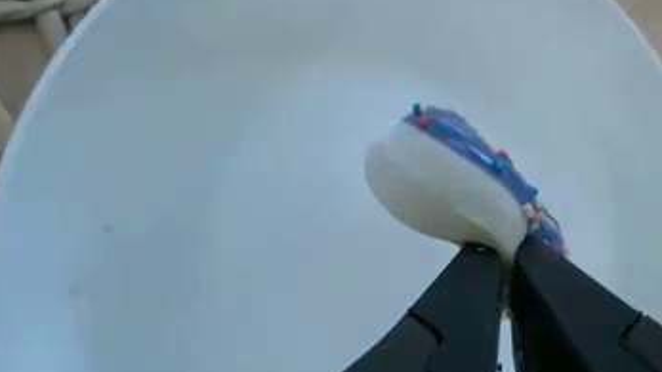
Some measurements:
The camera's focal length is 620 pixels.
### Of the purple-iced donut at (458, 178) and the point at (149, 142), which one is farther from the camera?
the point at (149, 142)

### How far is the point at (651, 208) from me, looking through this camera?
around 0.197 metres

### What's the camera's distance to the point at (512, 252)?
around 0.092 metres

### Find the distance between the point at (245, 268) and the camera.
around 0.154 metres

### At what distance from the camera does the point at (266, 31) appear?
around 0.159 metres

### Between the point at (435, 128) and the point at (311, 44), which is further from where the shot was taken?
the point at (311, 44)

